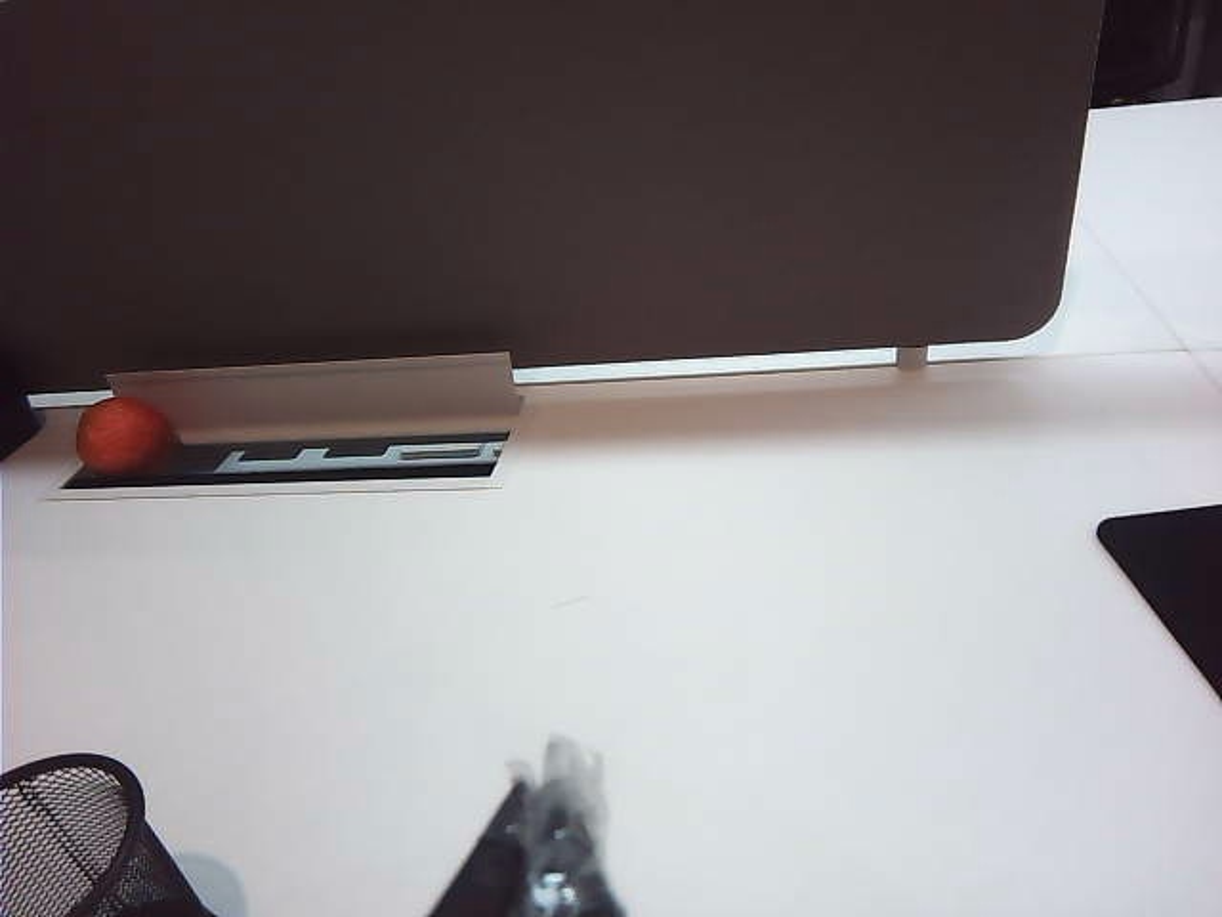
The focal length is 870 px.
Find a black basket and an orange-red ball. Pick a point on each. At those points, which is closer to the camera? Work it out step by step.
Black basket: pixel (83, 854), depth ~ 34.6 cm
Orange-red ball: pixel (125, 438), depth ~ 70.9 cm
Compare the depths: 34.6 < 70.9
Answer: black basket
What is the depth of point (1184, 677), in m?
0.422
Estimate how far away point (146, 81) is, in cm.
63.4
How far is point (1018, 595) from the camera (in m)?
0.481
